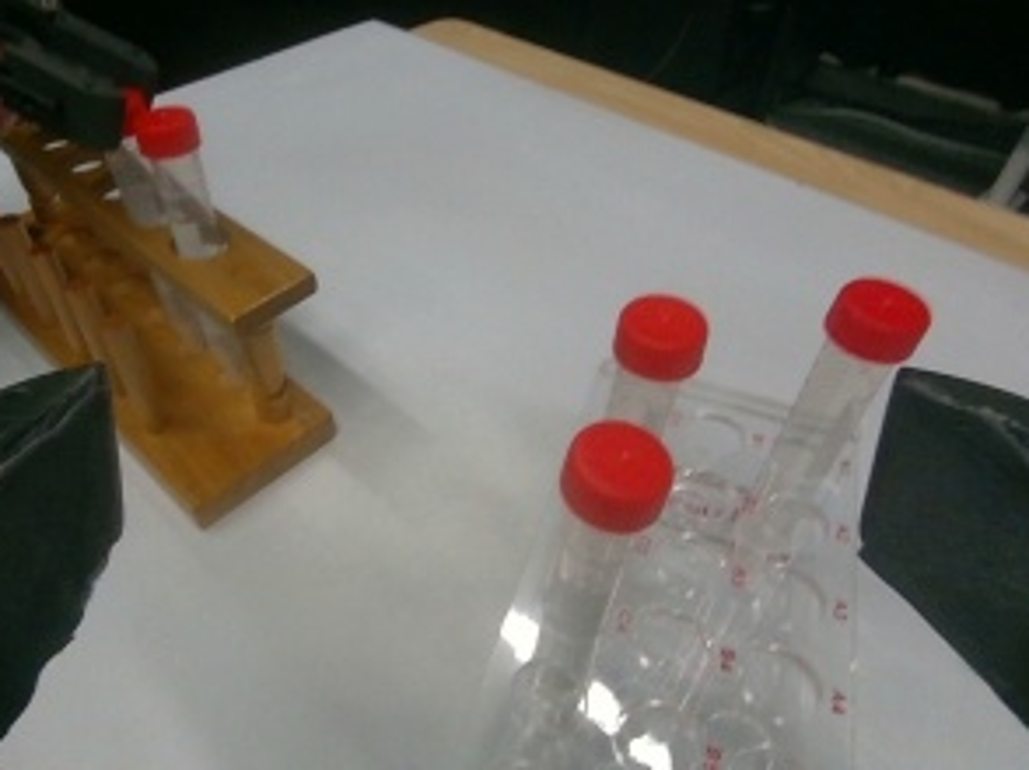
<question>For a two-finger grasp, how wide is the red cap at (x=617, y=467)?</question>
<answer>2.0 centimetres.</answer>
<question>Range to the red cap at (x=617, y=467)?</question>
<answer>14.7 centimetres.</answer>
